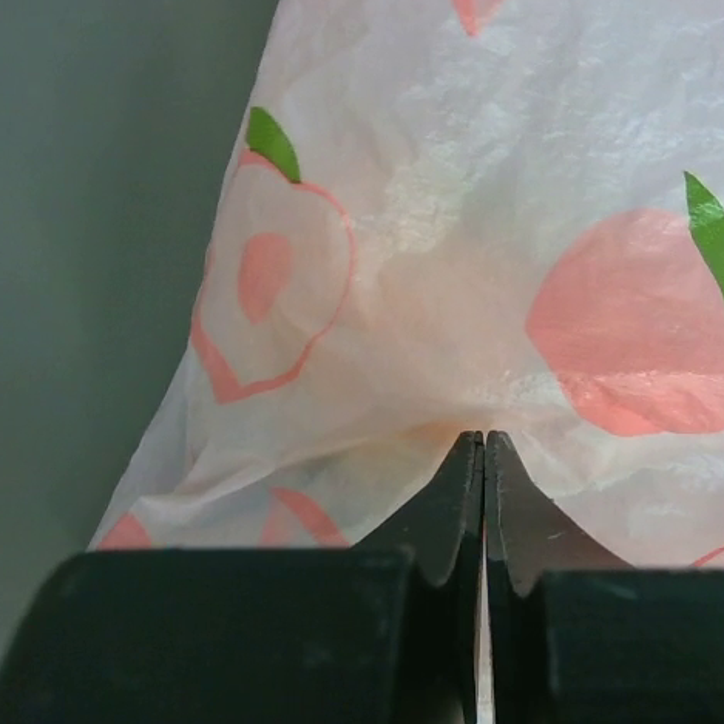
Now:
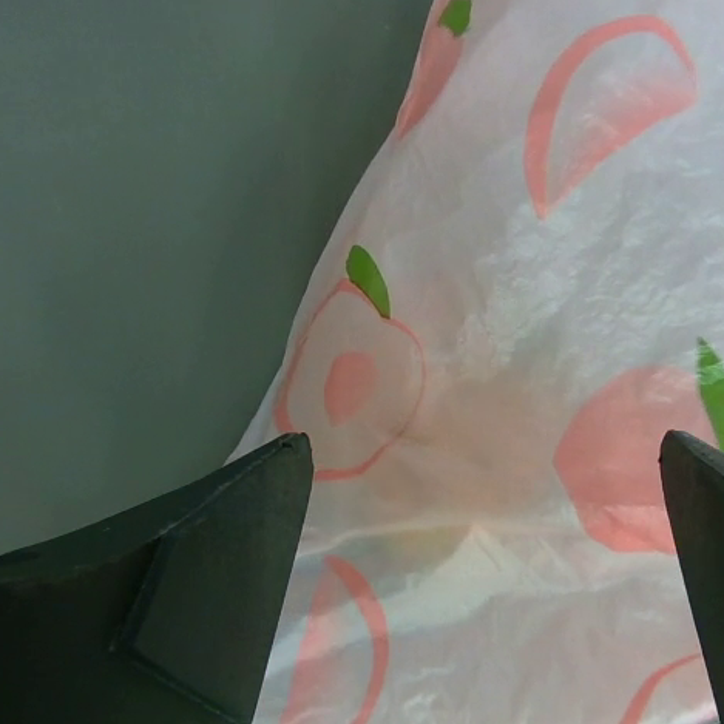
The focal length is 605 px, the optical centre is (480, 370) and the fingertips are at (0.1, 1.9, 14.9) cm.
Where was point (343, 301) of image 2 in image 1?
[246, 177]
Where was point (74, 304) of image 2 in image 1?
out of view
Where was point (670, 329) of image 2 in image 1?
[649, 165]
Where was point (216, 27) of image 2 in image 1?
out of view
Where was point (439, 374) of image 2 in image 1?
[370, 243]
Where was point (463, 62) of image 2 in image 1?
out of view
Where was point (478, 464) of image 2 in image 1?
[434, 347]
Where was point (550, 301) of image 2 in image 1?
[498, 143]
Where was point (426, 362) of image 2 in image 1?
[353, 229]
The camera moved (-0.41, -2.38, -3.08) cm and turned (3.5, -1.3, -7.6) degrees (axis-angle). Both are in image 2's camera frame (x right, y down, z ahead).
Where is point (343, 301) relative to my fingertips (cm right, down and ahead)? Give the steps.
Match in image 1: (246, 177)
Lens distortion: small
With the camera's turn undone = (246, 177) rotated by (-3.5, 1.3, 7.6) degrees = (290, 191)
Parallax in y = 191 - 301 = -110 px
Pixels from centre = 191 - 370 = -179 px
Depth = (focal length * move down - pixels from centre * move ahead) / parallax = (605 * (-2.38) - (-179) * (-3.08)) / (-110) = (-1439.9 - 551.32) / (-110) = -1991.22 / (-110) = 18.1 cm
Right of the camera = (x - centre x) * depth / focal length = (343 - 480) * 18.1 / 605 = -4.1 cm
Down from the camera = (y - centre y) * depth / focal length = (301 - 370) * 18.1 / 605 = -2.1 cm
Offset = (right, down, depth) - fingertips = (-4.1, -2.1, 18.1) - (0.1, 1.9, 14.9) = (-4.2, -4.0, 3.2) cm
Between the fingers? no
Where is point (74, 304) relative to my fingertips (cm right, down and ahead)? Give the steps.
Match in image 1: out of view, so can't triangulate
Estimated depth ~ 22.6 cm
Right of the camera ~ -15.4 cm
Down from the camera ~ -2.5 cm
Offset = (right, down, depth) - fingertips = (-15.4, -2.5, 22.6) - (0.1, 1.9, 14.9) = (-15.5, -4.4, 7.7) cm
Between the fingers? no
